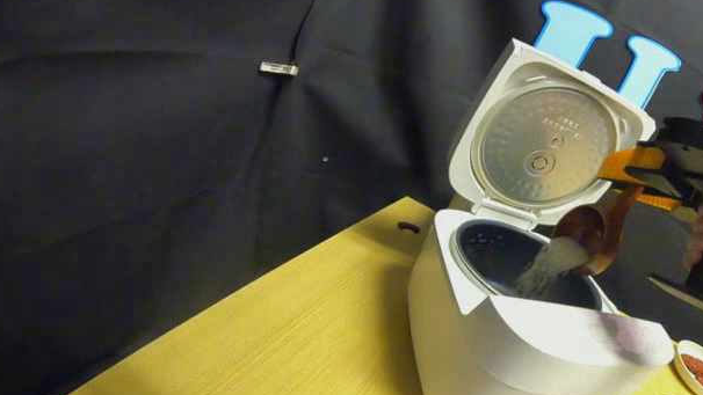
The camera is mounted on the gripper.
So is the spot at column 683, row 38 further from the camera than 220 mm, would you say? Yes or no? Yes
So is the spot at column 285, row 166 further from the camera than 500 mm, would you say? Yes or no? Yes
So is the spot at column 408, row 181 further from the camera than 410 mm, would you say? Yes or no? Yes
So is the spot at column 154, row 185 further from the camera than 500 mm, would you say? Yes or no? Yes
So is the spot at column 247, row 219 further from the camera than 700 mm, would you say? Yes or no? Yes
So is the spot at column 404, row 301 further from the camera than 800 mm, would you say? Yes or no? No
